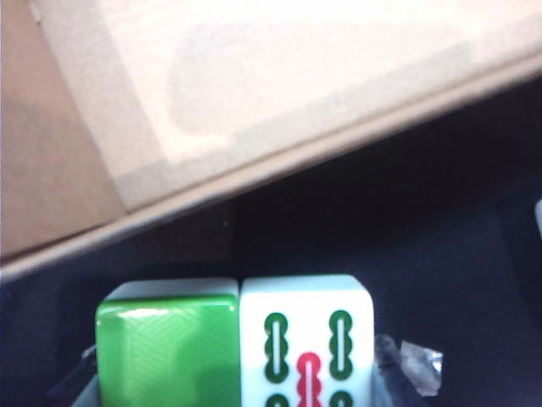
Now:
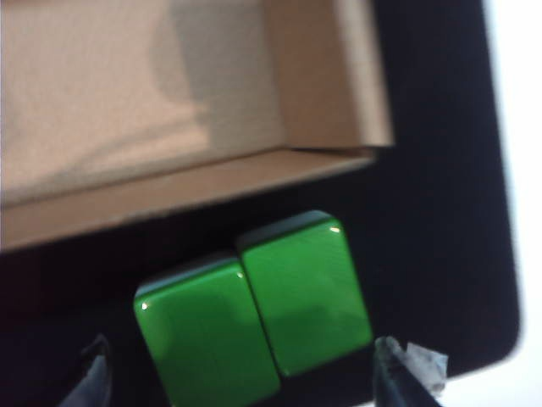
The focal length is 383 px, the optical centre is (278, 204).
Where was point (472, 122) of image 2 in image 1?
out of view
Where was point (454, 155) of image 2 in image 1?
out of view
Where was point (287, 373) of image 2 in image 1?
out of view
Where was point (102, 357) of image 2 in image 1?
on the gripper
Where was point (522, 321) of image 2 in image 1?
out of view
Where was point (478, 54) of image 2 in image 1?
out of view
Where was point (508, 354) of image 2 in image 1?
out of view
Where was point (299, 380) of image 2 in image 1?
out of view
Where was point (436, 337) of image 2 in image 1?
out of view
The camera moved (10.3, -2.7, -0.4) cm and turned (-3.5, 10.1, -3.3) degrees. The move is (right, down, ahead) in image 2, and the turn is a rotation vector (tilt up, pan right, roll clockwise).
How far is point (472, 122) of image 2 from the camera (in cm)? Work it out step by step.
Same point in image 1: out of view, so can't triangulate
Depth by eye ≈ 15.0 cm
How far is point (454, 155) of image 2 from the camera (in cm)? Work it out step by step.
Same point in image 1: out of view, so can't triangulate
Depth by eye ≈ 15.0 cm
